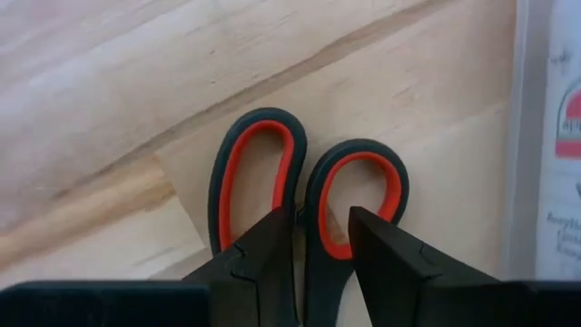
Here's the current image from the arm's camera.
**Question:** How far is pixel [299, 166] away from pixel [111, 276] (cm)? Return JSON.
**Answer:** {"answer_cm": 8.9}

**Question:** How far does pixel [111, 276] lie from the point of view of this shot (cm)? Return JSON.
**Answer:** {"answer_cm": 11.9}

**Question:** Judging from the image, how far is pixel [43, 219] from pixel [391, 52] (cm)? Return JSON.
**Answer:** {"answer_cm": 15.3}

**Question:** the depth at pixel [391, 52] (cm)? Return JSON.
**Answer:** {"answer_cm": 11.7}

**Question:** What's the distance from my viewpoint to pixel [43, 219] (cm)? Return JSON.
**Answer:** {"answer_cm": 11.4}

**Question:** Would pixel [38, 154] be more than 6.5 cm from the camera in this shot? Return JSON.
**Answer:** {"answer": true}

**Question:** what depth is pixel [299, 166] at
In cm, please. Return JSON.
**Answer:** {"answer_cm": 11.0}

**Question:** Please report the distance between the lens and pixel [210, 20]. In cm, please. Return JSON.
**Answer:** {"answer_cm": 11.2}

